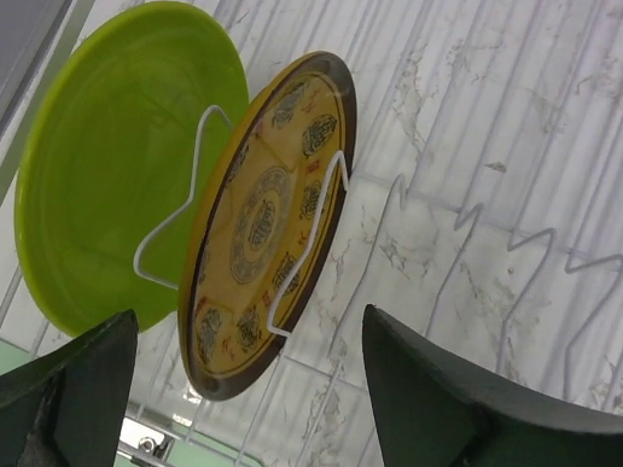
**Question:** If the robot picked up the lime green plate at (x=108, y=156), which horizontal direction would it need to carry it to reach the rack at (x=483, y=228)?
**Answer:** right

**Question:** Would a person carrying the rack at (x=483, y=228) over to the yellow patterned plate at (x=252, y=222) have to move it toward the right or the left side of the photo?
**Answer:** left

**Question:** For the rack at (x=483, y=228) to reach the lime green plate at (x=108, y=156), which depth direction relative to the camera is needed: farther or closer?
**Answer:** closer

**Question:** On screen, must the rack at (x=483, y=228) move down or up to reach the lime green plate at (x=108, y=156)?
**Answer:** up

